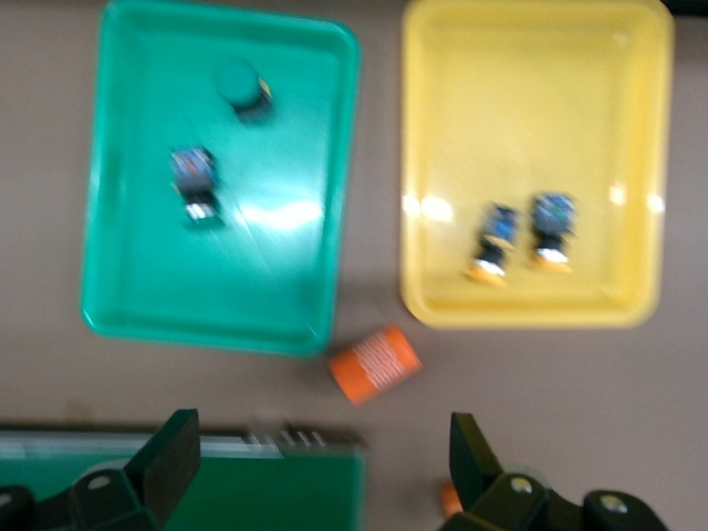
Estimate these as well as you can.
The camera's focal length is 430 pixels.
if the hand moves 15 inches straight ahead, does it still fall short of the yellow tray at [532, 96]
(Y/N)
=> N
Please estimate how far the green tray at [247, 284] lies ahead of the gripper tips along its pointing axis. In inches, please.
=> 12 inches or so.
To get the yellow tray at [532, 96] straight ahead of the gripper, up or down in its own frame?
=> It's up in the gripper's frame.
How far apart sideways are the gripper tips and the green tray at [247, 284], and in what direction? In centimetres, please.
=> That's 10 centimetres to the left.
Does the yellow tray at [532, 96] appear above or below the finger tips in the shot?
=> In the shot, the yellow tray at [532, 96] is above the finger tips.
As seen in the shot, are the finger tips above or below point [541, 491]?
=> In the shot, the finger tips are above point [541, 491].
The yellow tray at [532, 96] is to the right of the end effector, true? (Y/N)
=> Y
